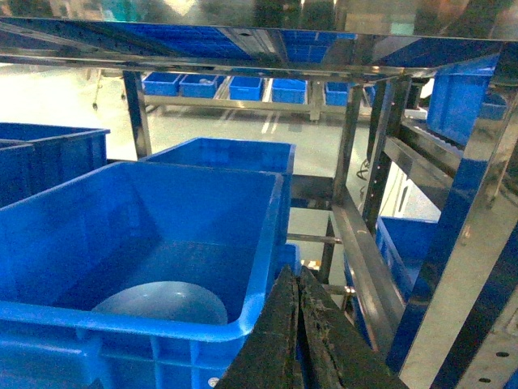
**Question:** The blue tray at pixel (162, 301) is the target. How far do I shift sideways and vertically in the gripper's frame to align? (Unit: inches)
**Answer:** Move 6.6 in left and 11.9 in down.

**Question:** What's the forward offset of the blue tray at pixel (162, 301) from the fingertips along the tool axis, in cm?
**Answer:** Still 26.5 cm.

